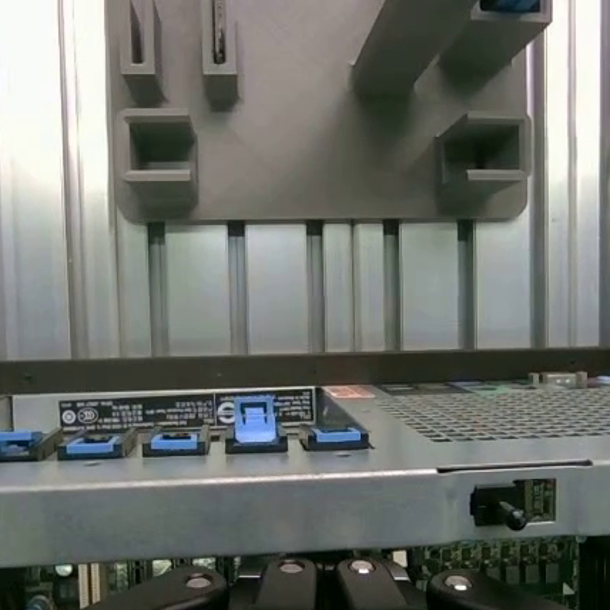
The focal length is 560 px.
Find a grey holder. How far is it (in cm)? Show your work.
Location: (485, 148)
Edges: (436, 163), (529, 163)
Size in pixels = 529 − 436 = 93 px
True size ≈ 4.6 cm
Distance = focal length × true size ÷ size in pixels = 560 × 4.6 ÷ 93 = 27.7 cm
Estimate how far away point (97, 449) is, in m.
0.14
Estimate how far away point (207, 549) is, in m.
0.12
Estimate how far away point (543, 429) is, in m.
0.16
